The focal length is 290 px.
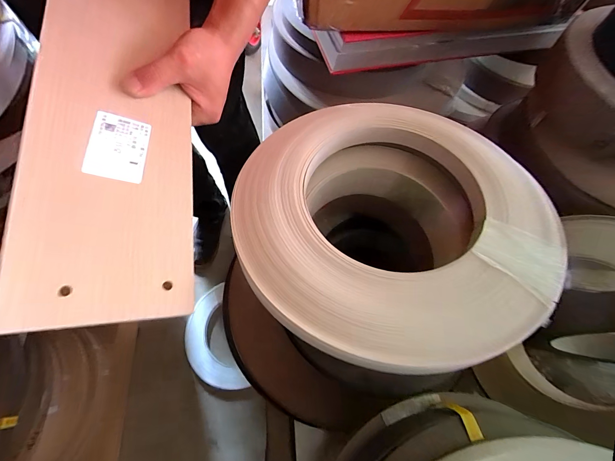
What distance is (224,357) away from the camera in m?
0.801

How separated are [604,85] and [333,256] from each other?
363 millimetres

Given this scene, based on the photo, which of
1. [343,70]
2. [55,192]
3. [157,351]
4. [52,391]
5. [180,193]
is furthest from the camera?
[157,351]

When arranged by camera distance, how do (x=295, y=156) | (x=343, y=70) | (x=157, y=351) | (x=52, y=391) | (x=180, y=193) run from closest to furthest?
(x=180, y=193) < (x=295, y=156) < (x=343, y=70) < (x=52, y=391) < (x=157, y=351)

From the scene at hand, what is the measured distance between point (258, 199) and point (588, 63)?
439 mm

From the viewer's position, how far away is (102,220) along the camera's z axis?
226 millimetres

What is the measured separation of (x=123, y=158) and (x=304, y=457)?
1.738 ft

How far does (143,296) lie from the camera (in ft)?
0.737

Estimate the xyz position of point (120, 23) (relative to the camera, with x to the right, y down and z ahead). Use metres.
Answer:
(-0.185, -0.206, 0.289)

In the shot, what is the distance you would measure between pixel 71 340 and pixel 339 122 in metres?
0.721

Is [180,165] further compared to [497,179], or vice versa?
[497,179]

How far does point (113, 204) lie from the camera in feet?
0.766

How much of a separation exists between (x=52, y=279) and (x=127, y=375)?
72.0cm

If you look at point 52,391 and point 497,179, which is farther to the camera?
point 52,391

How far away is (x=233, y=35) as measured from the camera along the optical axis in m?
0.301

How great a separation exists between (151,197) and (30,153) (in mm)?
83

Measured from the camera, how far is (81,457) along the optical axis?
0.607 metres

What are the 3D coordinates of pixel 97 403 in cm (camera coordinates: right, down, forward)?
(-44.7, 36.9, 62.2)

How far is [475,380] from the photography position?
1.526 ft

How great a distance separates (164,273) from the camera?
0.237 metres

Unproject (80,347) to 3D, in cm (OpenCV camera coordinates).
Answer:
(-49.5, 25.6, 63.6)

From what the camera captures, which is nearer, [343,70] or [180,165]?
[180,165]

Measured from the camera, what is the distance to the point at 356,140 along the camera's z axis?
333mm
